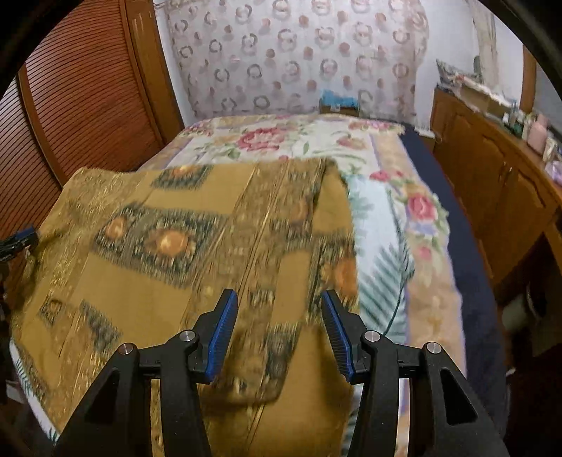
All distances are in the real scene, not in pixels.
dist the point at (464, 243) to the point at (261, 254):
60.2 centimetres
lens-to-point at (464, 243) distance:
44.6 centimetres
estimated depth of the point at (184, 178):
25.2 centimetres
